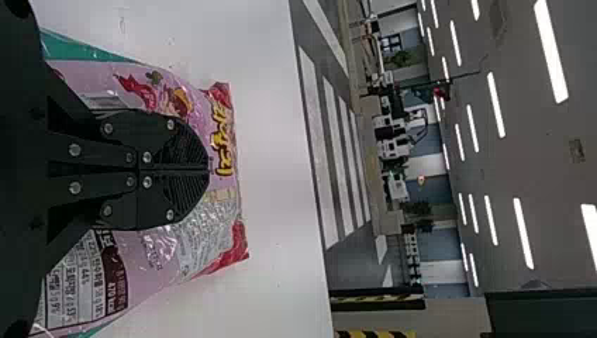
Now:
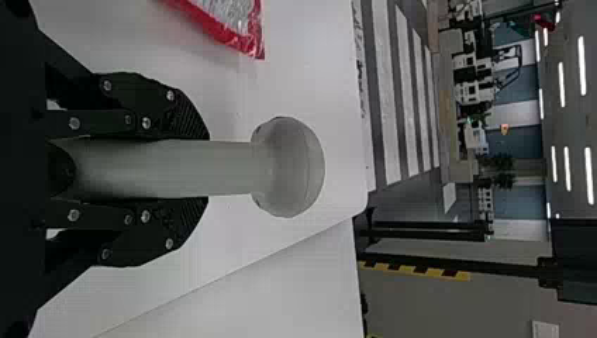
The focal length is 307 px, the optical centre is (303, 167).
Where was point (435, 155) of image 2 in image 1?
[366, 209]
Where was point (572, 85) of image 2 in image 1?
[467, 142]
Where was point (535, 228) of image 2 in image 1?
[455, 268]
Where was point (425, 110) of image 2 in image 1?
[354, 168]
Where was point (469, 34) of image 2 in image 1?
[384, 99]
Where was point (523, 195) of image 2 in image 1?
[441, 237]
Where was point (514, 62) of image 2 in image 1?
[422, 121]
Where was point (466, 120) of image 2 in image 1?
[389, 173]
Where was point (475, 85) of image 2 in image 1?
[393, 142]
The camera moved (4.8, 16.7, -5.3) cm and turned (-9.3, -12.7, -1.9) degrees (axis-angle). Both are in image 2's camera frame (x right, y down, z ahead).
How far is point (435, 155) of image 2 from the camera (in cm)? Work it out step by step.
In image 1: (366, 209)
Lens distortion: small
Without the rotation = (366, 209) rotated by (9.3, 12.7, 1.9) degrees = (440, 163)
Disparity in y = 163 - 155 = 8 px, too small to triangulate
Estimated depth ≈ 573.5 cm
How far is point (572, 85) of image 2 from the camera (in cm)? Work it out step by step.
In image 1: (467, 142)
Lens distortion: small
Without the rotation = (467, 142) rotated by (9.3, 12.7, 1.9) degrees = (577, 90)
Disparity in x = 577 - 572 = 5 px, too small to triangulate
Estimated depth ≈ 750.4 cm
